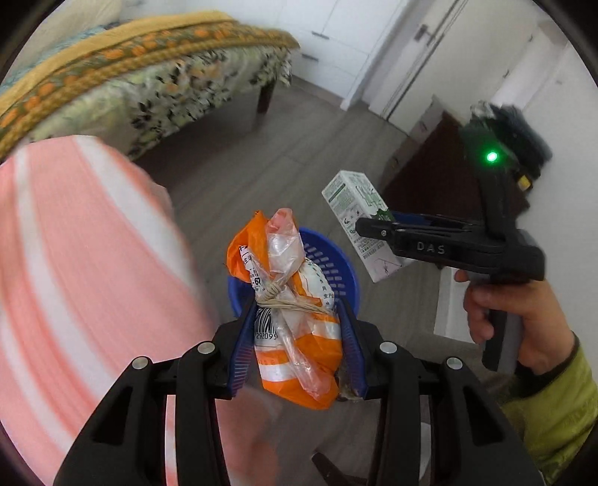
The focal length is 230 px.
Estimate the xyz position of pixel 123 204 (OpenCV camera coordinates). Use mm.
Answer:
(-154, -40, 155)

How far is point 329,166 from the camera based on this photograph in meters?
1.064

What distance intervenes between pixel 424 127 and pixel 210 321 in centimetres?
93.8

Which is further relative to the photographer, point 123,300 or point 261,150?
point 261,150

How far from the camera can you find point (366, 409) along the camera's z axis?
23.16 inches

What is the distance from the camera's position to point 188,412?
0.045 m

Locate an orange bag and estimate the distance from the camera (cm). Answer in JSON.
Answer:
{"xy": [295, 299], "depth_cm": 11.7}

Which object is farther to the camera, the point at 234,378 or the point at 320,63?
the point at 320,63

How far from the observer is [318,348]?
103 millimetres

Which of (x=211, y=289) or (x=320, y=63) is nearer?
(x=211, y=289)

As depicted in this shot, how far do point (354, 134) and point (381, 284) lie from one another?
1.038 metres

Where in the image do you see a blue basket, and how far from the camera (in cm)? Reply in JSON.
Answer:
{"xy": [336, 269], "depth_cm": 50.5}

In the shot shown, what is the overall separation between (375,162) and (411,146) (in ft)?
1.601

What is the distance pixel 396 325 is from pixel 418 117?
1752 mm

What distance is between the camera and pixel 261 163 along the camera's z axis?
928mm

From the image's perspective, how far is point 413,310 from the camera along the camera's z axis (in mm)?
817

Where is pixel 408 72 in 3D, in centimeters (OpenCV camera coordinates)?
(88.4, -143.2, 126.9)

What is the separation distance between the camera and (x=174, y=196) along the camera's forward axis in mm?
717

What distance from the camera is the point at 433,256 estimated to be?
134 mm
